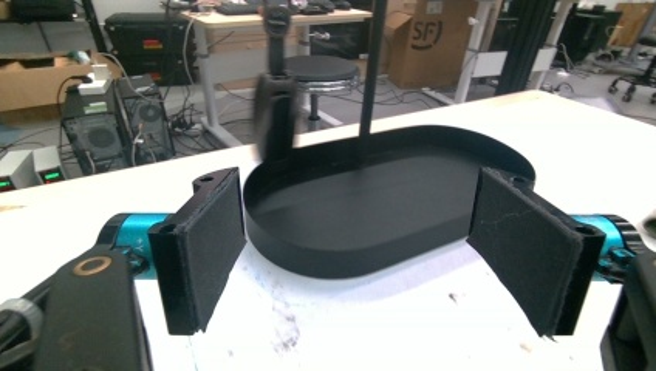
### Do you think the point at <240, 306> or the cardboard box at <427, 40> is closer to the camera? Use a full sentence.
Between the point at <240, 306> and the cardboard box at <427, 40>, the lens is nearest to the point at <240, 306>.

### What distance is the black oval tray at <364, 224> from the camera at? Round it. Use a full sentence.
The black oval tray at <364, 224> has a depth from the camera of 30 centimetres.

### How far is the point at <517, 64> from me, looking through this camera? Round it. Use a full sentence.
Measured from the camera, the point at <517, 64> is 134 centimetres away.

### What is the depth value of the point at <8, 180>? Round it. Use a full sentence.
The picture puts the point at <8, 180> at a depth of 117 centimetres.

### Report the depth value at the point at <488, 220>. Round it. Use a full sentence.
Judging by eye, the point at <488, 220> is 10 centimetres from the camera.

